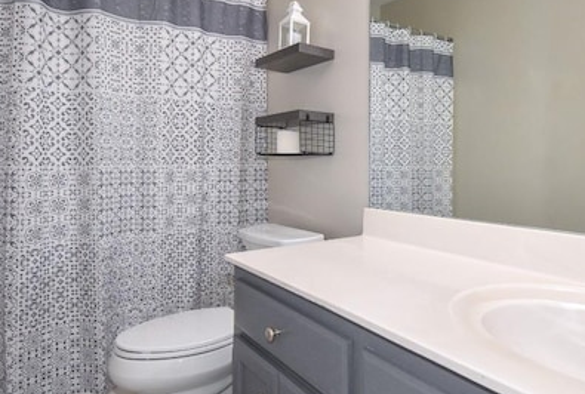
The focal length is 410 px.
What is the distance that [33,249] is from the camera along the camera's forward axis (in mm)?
1772

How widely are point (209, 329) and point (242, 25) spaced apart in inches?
56.7

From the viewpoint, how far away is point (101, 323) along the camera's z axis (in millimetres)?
1904

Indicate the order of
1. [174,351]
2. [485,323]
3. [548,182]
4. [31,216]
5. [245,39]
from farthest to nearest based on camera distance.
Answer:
[245,39], [31,216], [174,351], [548,182], [485,323]

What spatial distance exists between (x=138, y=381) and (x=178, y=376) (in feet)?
0.41

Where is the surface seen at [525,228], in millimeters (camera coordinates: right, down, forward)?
(596, 80, 990)

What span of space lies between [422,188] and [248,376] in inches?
30.0

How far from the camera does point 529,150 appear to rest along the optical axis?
101cm

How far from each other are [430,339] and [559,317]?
35cm

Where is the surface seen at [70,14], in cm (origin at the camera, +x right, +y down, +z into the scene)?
(-90, -76, 181)

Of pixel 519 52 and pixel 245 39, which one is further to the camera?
pixel 245 39

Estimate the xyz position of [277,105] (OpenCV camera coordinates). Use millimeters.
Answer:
(-62, -467, 2106)

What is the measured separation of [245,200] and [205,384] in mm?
906

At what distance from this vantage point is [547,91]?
96 centimetres

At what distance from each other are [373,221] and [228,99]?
1.03 m

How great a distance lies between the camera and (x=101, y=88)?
6.01ft

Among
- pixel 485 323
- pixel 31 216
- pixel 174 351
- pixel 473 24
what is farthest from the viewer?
pixel 31 216

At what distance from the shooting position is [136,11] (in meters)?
1.91

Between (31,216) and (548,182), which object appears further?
(31,216)

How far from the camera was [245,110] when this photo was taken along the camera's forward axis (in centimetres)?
215

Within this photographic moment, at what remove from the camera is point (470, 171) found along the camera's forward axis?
116 cm

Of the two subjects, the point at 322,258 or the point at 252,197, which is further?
the point at 252,197

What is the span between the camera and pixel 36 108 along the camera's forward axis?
5.74ft
